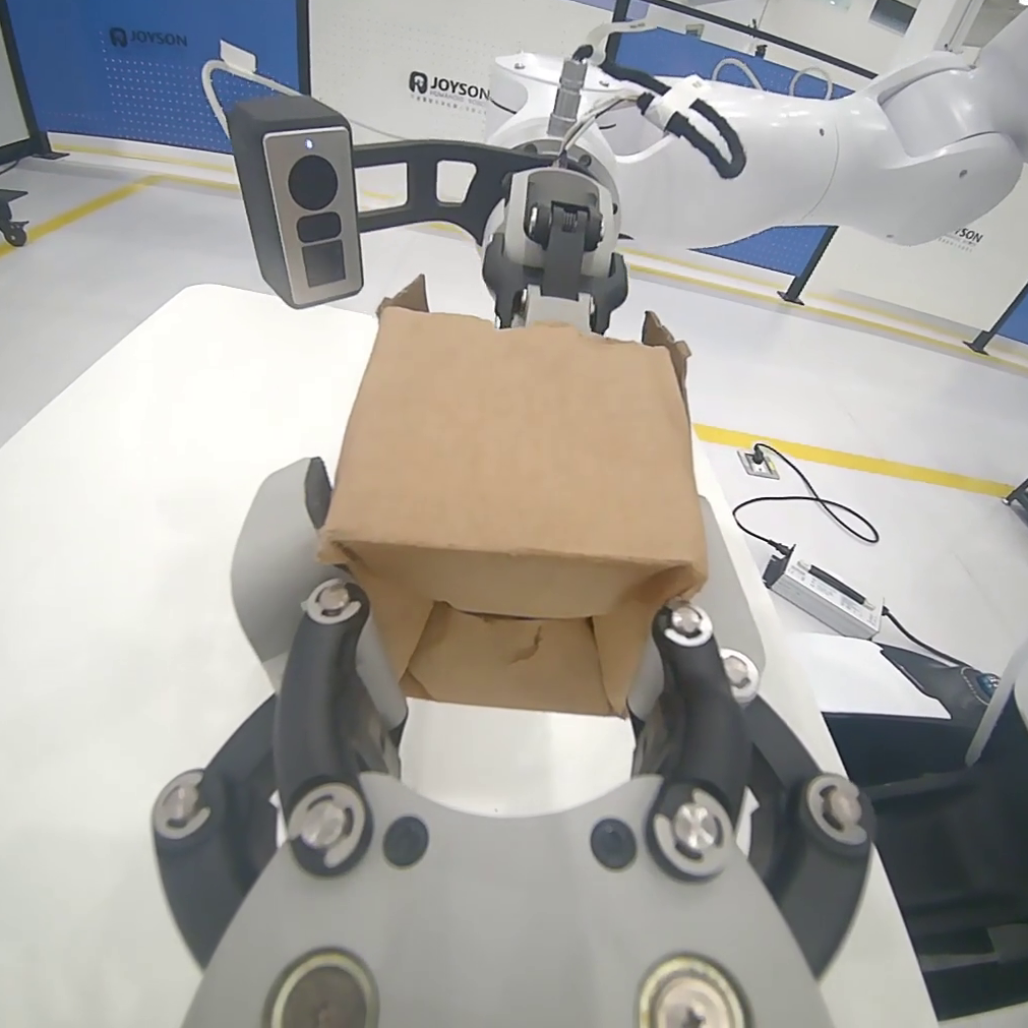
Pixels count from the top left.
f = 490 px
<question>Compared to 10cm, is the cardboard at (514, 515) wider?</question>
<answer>no</answer>
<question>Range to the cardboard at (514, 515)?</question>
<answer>Around 9cm.</answer>
